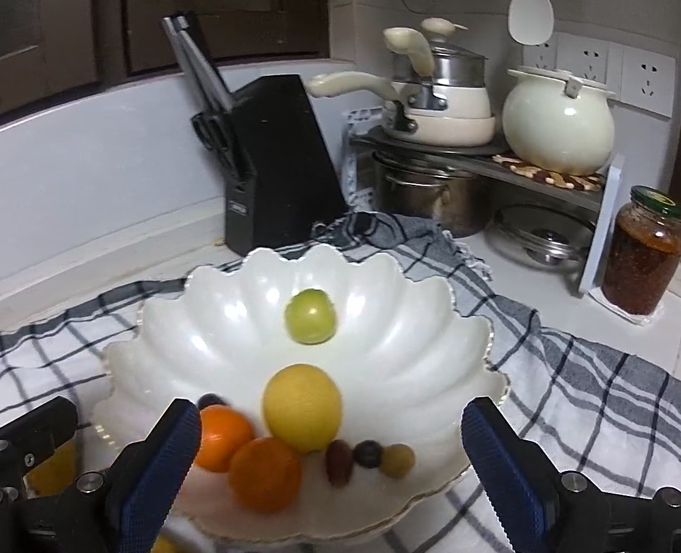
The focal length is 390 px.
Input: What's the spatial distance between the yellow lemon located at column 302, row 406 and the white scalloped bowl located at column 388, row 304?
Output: 14.9cm
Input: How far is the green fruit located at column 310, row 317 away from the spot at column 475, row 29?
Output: 57.2cm
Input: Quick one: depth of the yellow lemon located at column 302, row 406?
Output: 23.0cm
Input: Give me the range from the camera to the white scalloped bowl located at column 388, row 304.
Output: 35.0cm
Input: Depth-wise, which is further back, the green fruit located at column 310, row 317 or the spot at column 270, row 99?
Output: the spot at column 270, row 99
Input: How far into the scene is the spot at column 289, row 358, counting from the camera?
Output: 33.6cm
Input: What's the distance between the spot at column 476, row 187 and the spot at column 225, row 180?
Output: 35.1cm
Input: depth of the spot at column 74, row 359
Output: 33.3cm
